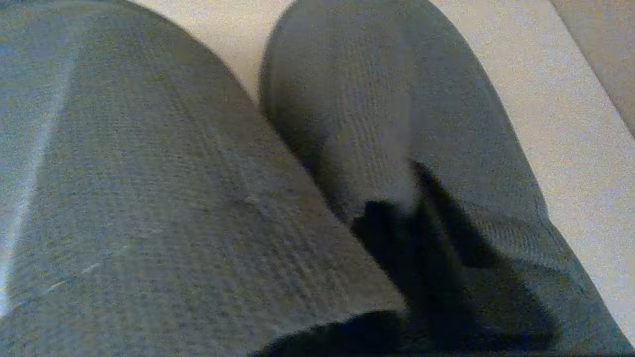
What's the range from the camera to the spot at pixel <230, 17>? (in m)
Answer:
0.185
